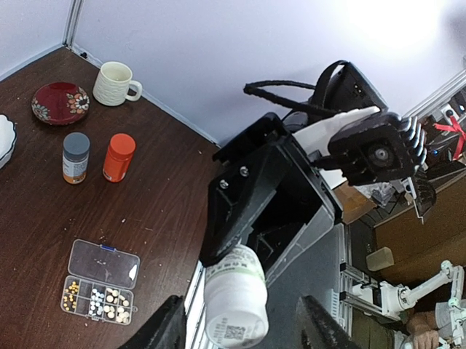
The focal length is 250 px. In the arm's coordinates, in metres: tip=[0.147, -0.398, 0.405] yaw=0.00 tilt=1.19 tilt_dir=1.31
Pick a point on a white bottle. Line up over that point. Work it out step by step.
White bottle: pixel (235, 291)
Where the gripper would land: (242, 308)
Offset right in the image ≈ -0.005 m
Offset up in the image ≈ 0.007 m
Image right, in the arm's axes = (cos(yaw), sin(yaw)) = (cos(0.00), sin(0.00)) = (1.000, 0.000)
Image up, in the arm's axes = (-sin(yaw), cos(yaw)) = (0.000, 1.000)
Move = offset right × image right + offset up × image up = -0.005 × (1.000, 0.000) + 0.007 × (0.000, 1.000) = (-0.005, 0.007) m
Target = tip + move = (0.147, -0.398) + (-0.005, 0.007) = (0.142, -0.391) m
Length of the move = √((-0.005)² + 0.007²) = 0.009 m
Lined up before the move (within 0.02 m)? 0.009 < 0.02, so yes
